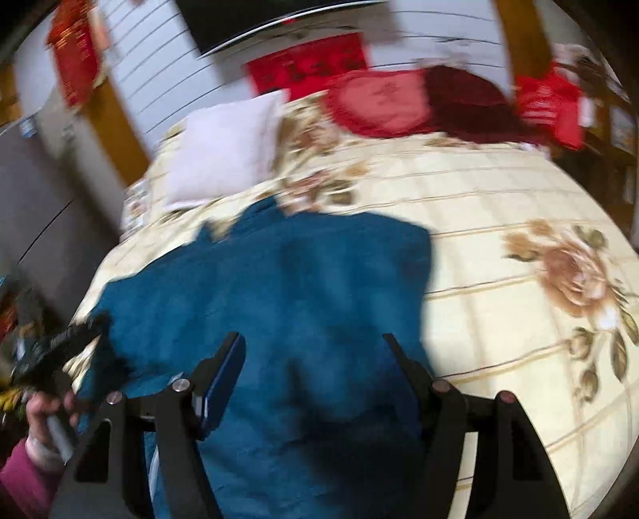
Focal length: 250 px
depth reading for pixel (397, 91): 648 mm
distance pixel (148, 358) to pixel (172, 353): 49 mm
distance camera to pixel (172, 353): 226 mm
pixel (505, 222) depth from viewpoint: 271 mm
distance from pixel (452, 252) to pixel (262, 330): 242 mm
